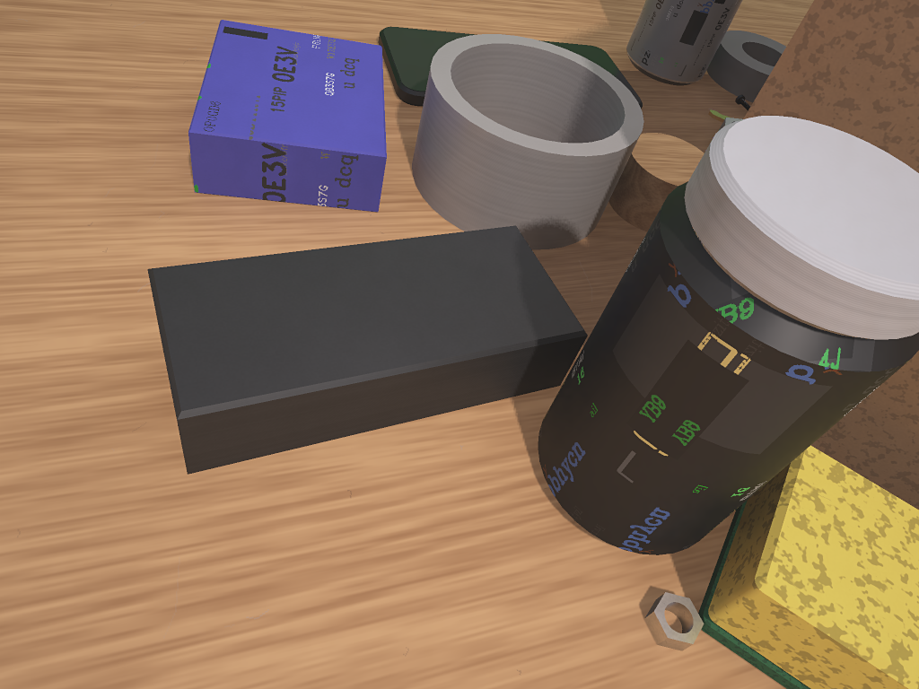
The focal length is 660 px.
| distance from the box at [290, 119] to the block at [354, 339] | 4.5 in |
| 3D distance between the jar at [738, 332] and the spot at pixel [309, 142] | 7.2 in |
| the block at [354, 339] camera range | 7.6 in |
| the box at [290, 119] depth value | 10.3 in |
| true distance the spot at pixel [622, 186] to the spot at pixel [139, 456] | 9.1 in |
